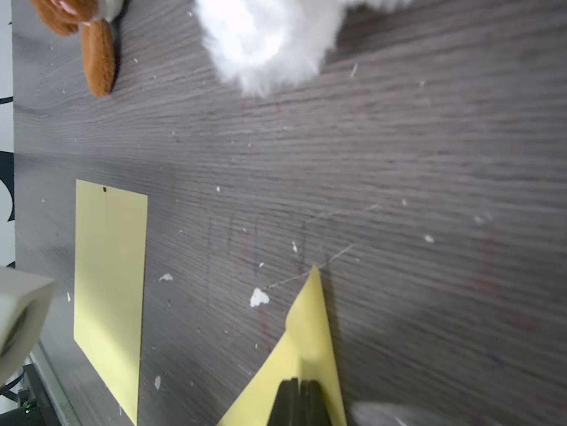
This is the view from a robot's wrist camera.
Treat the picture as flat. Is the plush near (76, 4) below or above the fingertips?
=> above
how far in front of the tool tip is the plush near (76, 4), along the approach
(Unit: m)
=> approximately 0.134 m
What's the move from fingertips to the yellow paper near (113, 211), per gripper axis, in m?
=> left: 0.142 m / up: 0.009 m / forward: 0.125 m
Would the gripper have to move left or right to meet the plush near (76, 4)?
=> left
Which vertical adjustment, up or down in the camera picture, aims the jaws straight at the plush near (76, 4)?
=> up
